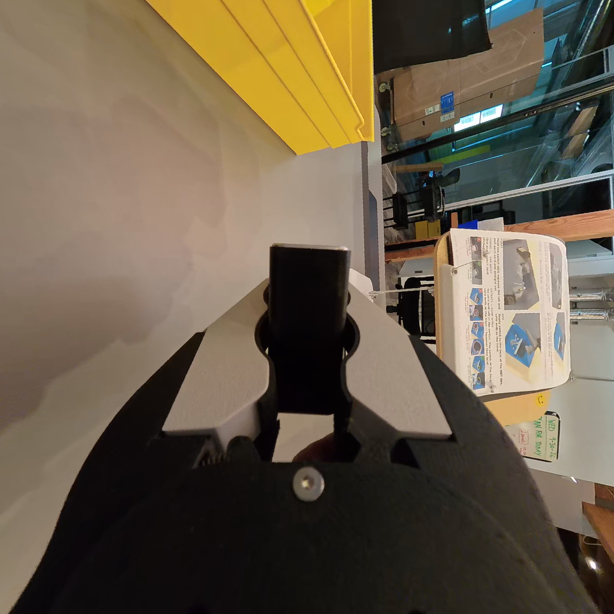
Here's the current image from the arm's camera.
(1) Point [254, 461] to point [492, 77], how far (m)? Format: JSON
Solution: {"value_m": 4.19}
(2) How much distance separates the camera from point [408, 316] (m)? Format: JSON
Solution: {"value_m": 2.09}
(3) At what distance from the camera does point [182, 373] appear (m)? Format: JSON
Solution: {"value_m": 0.08}
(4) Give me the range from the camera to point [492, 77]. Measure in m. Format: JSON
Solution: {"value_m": 2.76}
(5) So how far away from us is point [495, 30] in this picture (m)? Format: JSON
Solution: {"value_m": 2.77}
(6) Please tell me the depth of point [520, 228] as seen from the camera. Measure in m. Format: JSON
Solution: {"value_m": 2.27}
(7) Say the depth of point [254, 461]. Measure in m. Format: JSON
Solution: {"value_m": 0.06}
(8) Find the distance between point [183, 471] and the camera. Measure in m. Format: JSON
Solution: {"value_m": 0.05}
